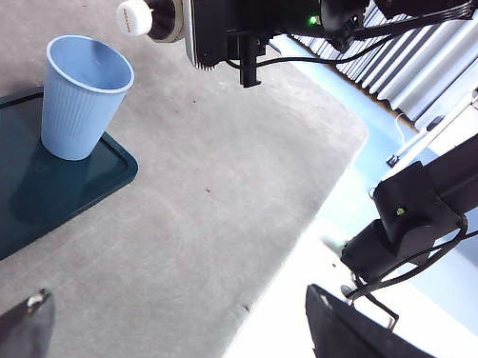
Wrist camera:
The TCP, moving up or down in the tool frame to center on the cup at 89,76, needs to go 0.03 meters up.
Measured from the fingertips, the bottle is 0.32 meters away.
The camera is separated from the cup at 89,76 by 0.46 meters.
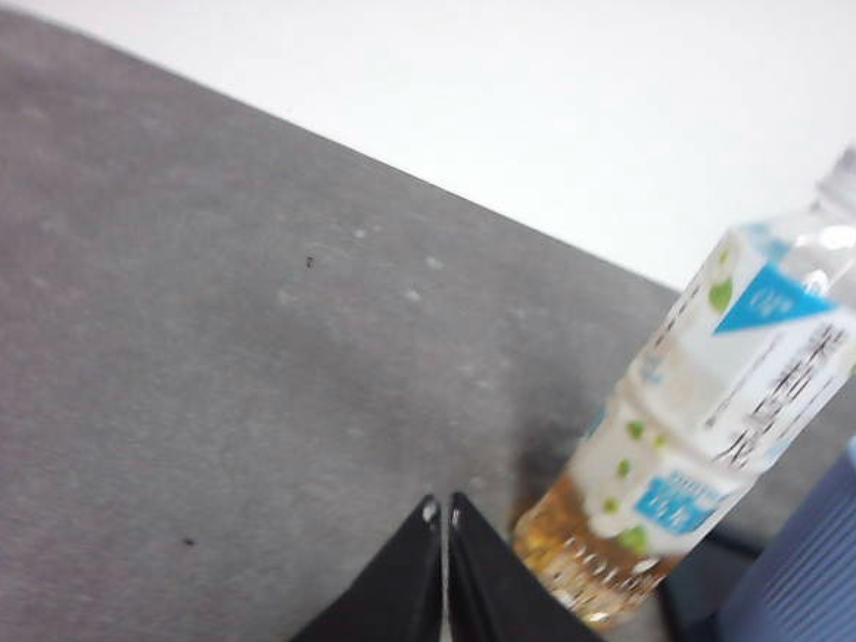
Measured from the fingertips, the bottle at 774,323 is 0.15 meters away.
